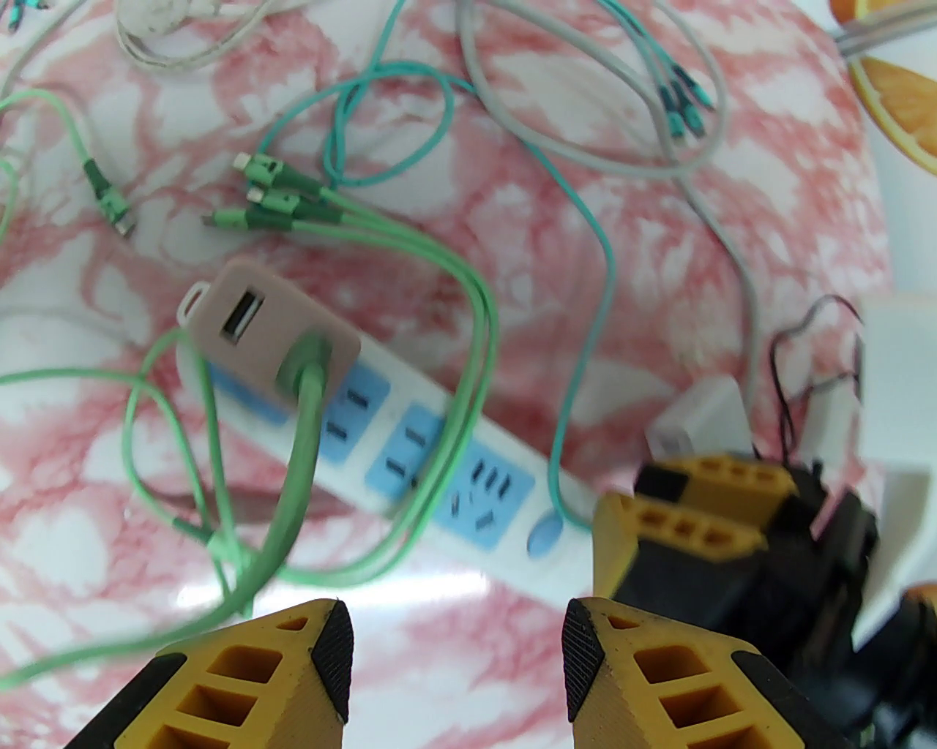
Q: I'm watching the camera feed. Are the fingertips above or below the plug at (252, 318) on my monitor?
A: Below
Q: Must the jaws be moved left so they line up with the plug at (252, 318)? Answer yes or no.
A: Yes
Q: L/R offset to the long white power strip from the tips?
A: 2.4 cm to the right
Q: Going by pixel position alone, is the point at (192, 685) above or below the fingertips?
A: Below
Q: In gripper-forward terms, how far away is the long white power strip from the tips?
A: Approximately 7.3 cm
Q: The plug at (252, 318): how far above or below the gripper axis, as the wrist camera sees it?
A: 3.8 cm up
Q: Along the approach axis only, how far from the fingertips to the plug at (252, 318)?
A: Approximately 6.5 cm
